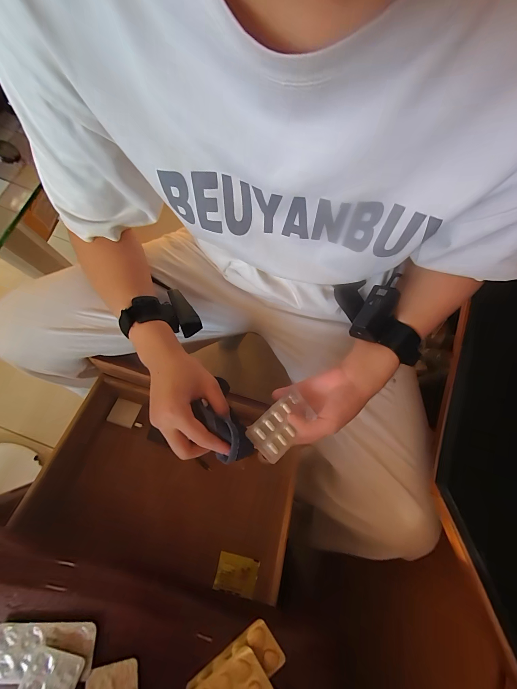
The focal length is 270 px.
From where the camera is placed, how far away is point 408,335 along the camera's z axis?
32.4cm

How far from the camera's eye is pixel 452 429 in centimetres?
32.6

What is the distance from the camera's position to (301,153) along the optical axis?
201mm

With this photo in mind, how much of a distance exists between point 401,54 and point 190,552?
63.5cm

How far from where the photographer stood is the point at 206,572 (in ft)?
1.500

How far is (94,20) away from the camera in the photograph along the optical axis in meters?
0.165

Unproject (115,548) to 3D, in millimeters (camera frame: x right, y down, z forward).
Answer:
(-225, 322, 432)

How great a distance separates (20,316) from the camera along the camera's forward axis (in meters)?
0.372

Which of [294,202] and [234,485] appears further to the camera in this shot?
[234,485]

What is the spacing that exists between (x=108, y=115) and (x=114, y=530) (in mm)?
542

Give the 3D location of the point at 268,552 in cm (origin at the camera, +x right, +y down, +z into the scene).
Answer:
(1.7, 36.2, 47.7)

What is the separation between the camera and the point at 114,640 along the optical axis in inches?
10.51

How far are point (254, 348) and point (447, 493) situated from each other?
57.6cm

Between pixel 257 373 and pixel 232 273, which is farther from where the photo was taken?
pixel 257 373

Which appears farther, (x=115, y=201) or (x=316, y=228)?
(x=115, y=201)

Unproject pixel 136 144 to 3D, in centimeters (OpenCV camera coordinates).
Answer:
(-9.9, -16.2, 22.1)

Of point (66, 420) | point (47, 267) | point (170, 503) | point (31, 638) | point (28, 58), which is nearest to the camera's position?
point (28, 58)

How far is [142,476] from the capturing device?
50.2cm

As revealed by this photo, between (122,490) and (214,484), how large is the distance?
0.531 ft

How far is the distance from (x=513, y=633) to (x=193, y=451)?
1.275ft

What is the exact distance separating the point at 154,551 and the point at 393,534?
373 millimetres

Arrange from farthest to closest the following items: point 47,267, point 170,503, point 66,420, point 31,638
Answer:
point 66,420 → point 47,267 → point 170,503 → point 31,638

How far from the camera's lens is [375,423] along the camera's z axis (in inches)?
15.50
